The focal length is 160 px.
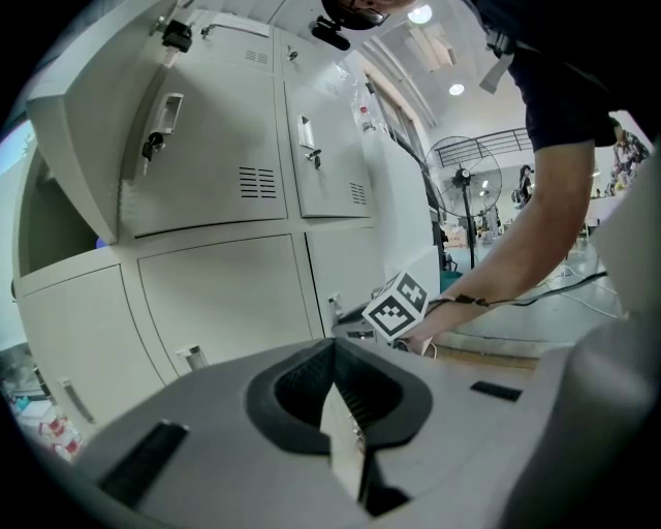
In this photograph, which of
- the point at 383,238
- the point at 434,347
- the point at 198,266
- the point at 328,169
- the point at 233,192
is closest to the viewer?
the point at 198,266

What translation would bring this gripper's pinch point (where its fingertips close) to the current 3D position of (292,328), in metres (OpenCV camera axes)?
(-0.085, 0.073, 0.179)

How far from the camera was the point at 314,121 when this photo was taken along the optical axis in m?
0.339

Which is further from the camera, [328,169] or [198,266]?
[328,169]

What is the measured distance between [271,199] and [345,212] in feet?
0.656

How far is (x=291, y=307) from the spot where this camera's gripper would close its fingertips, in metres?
0.203

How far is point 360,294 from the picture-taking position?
437mm

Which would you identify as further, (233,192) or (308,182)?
(308,182)

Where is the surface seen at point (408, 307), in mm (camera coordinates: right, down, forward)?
(109, 62, 204)

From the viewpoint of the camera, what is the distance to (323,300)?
1.135ft

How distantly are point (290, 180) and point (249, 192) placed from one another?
0.306 feet

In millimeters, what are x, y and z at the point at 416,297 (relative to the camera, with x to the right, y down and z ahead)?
(130, 51, 219)

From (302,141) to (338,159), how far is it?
0.121 m

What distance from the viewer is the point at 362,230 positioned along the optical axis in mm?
450

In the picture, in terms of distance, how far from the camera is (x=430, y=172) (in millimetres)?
3367

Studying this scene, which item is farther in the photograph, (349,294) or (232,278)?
(349,294)

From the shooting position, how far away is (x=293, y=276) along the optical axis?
298 millimetres

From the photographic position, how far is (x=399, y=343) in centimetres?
25.3

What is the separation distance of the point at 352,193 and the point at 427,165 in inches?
176.96

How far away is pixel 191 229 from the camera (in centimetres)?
17.9

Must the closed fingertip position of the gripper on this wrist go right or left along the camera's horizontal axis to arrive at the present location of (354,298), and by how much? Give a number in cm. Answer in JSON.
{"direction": "right", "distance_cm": 5.5}

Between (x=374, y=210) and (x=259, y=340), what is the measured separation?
0.491 metres

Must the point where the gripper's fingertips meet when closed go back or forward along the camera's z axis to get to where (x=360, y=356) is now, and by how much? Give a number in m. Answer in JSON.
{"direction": "back", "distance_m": 0.030}

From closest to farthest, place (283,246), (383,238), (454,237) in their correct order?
1. (283,246)
2. (383,238)
3. (454,237)

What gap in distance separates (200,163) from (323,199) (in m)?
0.254

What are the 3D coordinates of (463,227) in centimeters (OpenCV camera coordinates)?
(315.9, -87.2, 304.8)

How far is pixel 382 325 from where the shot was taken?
8.85 inches
